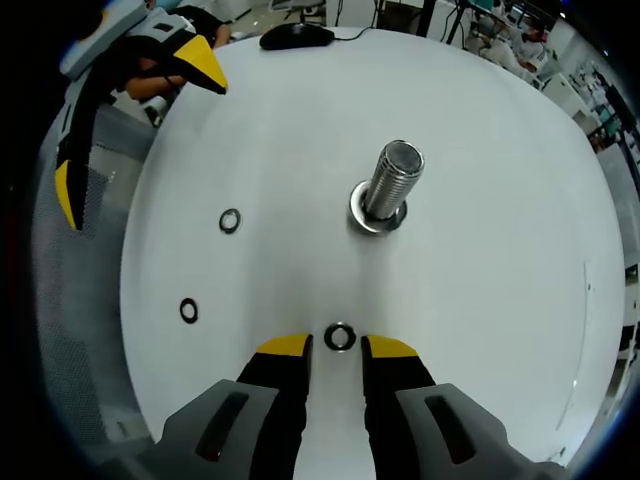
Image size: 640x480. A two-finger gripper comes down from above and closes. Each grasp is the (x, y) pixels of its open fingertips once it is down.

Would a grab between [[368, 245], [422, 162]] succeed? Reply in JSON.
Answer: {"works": true}

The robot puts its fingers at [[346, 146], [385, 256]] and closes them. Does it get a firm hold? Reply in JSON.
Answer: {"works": true}

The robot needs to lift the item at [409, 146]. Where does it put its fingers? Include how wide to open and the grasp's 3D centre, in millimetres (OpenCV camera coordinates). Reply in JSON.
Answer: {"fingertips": [[356, 153], [411, 239]], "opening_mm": 55, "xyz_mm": [28, -26, 103]}

